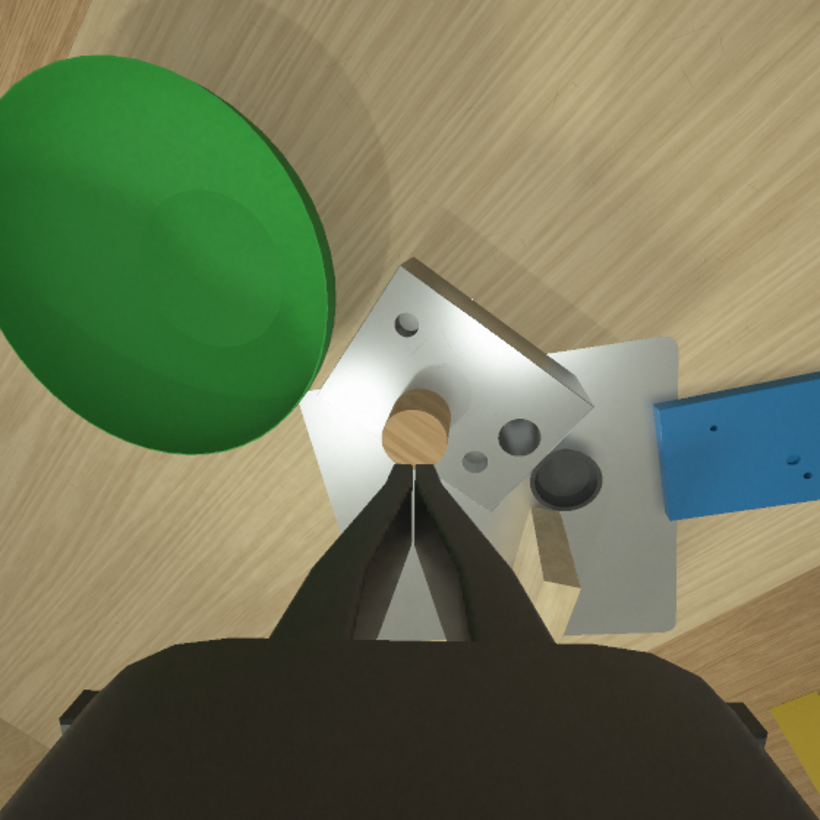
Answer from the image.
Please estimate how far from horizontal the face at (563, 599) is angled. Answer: 0 degrees
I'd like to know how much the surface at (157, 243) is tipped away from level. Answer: 0 degrees
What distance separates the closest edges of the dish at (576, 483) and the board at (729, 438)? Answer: 5.0 cm
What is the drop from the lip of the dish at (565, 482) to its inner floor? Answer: 1.1 cm
